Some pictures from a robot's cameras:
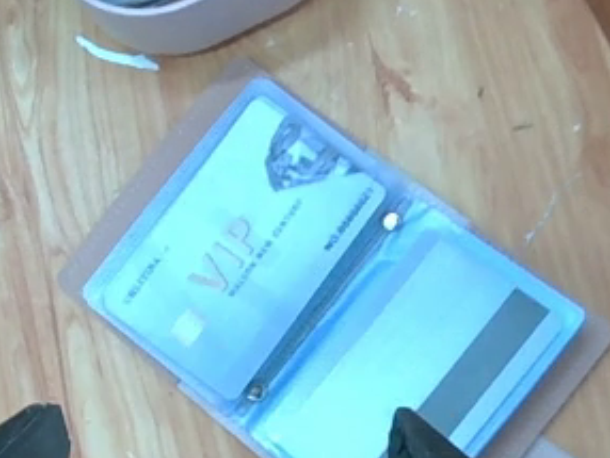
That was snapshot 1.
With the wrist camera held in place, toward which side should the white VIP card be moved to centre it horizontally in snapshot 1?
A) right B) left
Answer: A
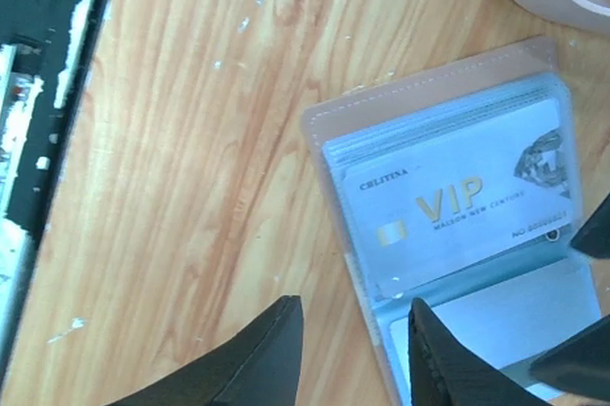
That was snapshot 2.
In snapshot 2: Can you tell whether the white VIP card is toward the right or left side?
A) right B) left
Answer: A
